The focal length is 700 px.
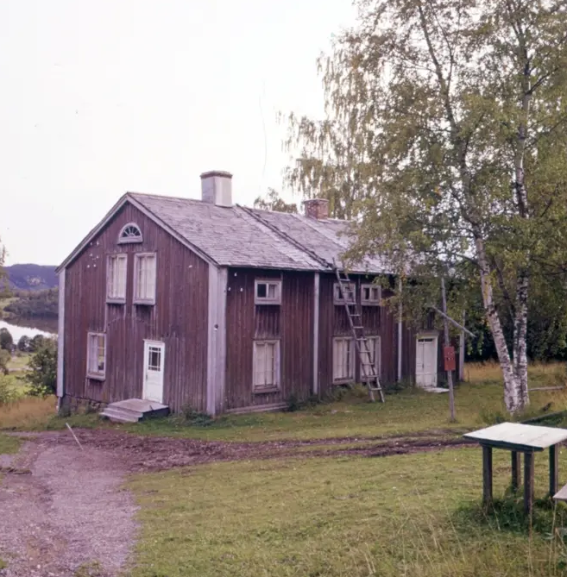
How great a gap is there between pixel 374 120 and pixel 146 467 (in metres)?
10.8

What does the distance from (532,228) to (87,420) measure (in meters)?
15.6

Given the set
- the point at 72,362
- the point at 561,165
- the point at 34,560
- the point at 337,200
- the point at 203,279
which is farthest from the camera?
the point at 337,200

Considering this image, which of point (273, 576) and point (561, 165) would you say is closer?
point (273, 576)

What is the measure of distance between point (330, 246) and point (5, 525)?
20424 mm

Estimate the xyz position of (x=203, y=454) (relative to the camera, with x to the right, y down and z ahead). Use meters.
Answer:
(-1.99, 4.07, 17.23)

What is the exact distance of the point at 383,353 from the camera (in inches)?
1142

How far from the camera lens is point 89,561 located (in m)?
8.37

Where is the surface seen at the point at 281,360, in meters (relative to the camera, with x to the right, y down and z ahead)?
(-0.10, 2.54, 24.89)

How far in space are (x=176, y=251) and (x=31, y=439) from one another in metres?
7.64

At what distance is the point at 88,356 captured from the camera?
1045 inches

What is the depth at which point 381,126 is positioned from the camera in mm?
18860

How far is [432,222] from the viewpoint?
59.4 feet

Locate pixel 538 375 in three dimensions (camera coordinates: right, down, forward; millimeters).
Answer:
(9547, 3300, 28112)

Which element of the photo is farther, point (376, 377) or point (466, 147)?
point (376, 377)

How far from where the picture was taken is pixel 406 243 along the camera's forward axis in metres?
19.2

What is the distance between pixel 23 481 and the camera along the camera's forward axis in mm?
14281

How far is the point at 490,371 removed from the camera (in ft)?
115

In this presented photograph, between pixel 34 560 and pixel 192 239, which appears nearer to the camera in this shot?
pixel 34 560

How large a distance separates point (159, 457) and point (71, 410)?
36.5 feet

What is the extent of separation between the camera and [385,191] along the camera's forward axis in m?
18.7

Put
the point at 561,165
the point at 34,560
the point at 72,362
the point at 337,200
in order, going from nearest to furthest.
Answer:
the point at 34,560 < the point at 561,165 < the point at 72,362 < the point at 337,200

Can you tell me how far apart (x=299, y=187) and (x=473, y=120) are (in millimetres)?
24747
